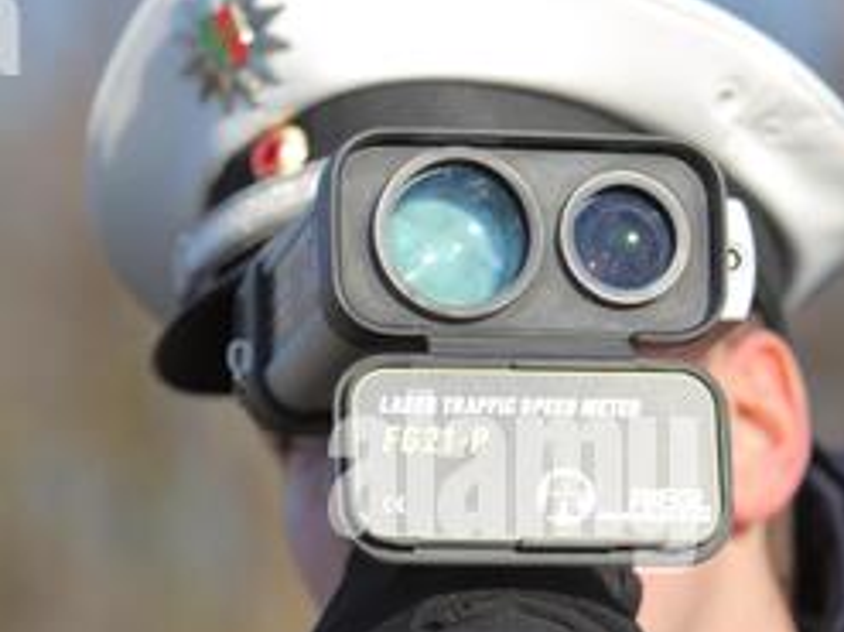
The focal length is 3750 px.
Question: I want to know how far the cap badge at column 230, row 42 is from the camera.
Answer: 5.1 ft.

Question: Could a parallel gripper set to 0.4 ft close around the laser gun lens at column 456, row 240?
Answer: Yes.

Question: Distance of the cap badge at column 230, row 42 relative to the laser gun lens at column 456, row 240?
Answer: 1.4 ft.

